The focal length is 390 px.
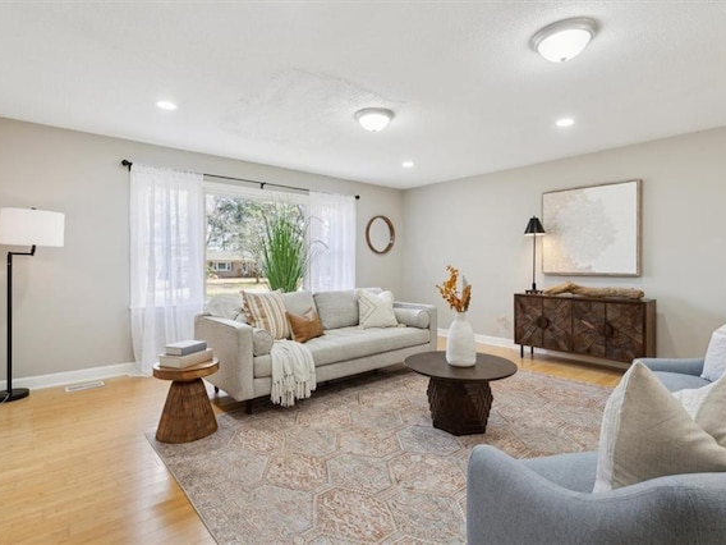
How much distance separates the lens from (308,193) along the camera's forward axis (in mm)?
5366

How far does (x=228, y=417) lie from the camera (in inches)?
111

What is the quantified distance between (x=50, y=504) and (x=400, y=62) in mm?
2981

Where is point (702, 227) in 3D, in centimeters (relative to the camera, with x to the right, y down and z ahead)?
(325, -43, 378)

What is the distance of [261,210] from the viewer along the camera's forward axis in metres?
4.98

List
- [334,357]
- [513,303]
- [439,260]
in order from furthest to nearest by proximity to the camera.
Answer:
[439,260], [513,303], [334,357]

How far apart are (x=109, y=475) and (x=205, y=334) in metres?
1.30

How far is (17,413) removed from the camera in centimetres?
288

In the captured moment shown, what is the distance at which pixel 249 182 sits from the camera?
4.85 meters

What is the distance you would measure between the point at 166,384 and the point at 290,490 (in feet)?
7.38

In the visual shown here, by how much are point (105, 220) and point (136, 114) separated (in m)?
1.18

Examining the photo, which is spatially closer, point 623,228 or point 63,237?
point 63,237

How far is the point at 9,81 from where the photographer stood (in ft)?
8.84

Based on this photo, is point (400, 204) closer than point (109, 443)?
No

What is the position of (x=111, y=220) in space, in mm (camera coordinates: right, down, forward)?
(-2498, -515, 3883)

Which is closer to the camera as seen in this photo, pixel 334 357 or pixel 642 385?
pixel 642 385

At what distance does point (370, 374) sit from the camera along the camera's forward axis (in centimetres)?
395

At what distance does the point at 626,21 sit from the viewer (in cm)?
202

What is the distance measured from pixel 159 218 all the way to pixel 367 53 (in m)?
2.86

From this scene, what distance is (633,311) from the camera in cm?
382

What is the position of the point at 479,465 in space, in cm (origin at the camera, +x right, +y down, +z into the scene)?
(33, 54, 110)

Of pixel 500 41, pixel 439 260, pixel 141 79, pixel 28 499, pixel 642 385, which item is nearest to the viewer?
pixel 642 385

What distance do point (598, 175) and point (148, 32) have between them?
4.45m
